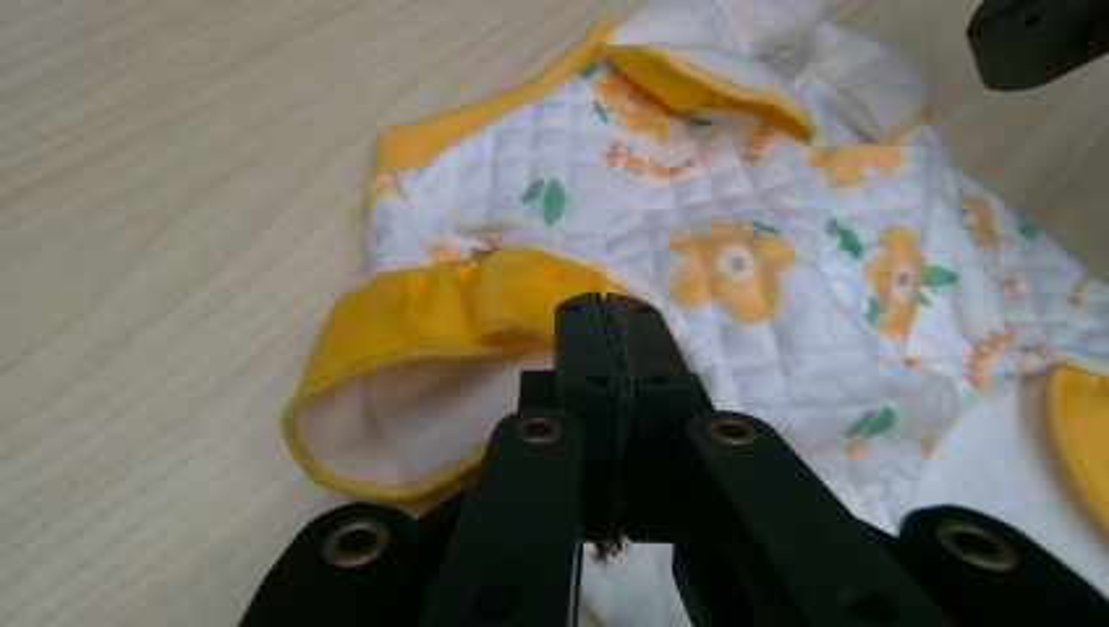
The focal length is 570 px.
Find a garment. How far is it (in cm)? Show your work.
Position in the image: (715, 176)
Edges: (367, 237), (1093, 279)
Span in the image = √((1093 - 367)² + (279 - 237)²) = 727 px
Actual span ≈ 22.5 cm
Distance = focal length · actual span / span in the image = 570 · 22.5 / 727 = 17.6 cm
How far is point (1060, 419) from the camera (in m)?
0.16
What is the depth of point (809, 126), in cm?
16.3
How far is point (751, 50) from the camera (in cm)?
20.1
